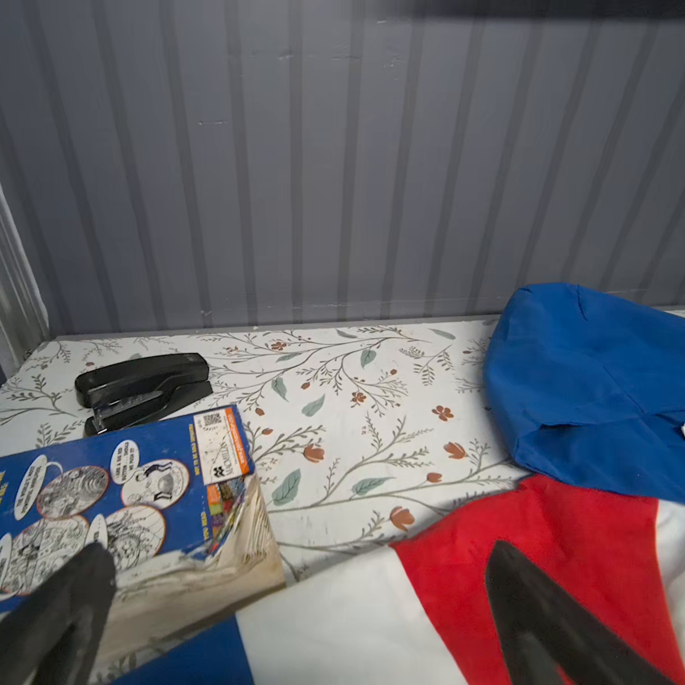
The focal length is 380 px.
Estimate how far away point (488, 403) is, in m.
0.330
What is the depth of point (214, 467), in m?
0.242
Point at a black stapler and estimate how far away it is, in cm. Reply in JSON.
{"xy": [141, 386], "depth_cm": 29.8}
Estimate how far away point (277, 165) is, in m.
0.402
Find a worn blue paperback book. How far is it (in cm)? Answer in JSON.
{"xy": [56, 510], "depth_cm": 21.8}
